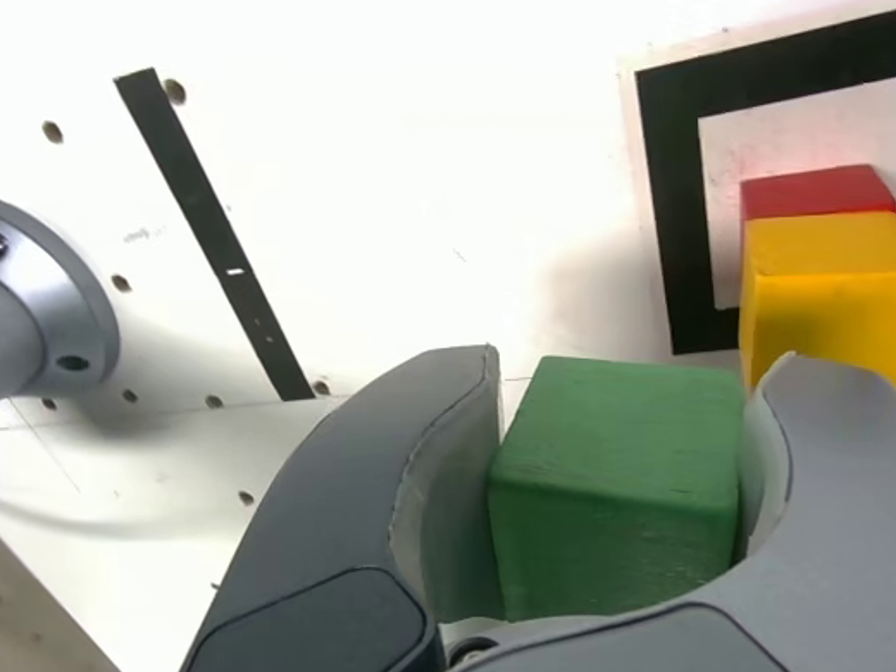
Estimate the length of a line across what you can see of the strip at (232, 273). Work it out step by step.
Physical size ≈ 14.8 cm
Endpoints: (133, 74), (295, 398)
Apparent size = √((295 - 133)² + (398 - 74)²) = 362 px
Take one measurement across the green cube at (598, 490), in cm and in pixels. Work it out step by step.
Physical size ≈ 3.8 cm
Endpoints: (490, 486), (738, 497)
Apparent size = √((738 - 490)² + (497 - 486)²) = 248 px
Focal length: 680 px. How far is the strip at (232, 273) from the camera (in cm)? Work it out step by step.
Distance = focal length × physical size / apparent size = 680 × 14.8 / 362 = 27.8 cm
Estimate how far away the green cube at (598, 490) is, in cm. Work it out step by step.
Distance = focal length × physical size / apparent size = 680 × 3.8 / 248 = 10.4 cm
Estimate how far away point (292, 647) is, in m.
0.068
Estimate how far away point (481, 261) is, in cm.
26.6
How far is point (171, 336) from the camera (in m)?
0.324
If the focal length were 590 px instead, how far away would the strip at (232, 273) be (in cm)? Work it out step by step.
Distance = focal length × physical size / apparent size = 590 × 14.8 / 362 = 24.1 cm
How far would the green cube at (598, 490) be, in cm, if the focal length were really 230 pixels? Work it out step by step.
Distance = focal length × physical size / apparent size = 230 × 3.8 / 248 = 3.5 cm
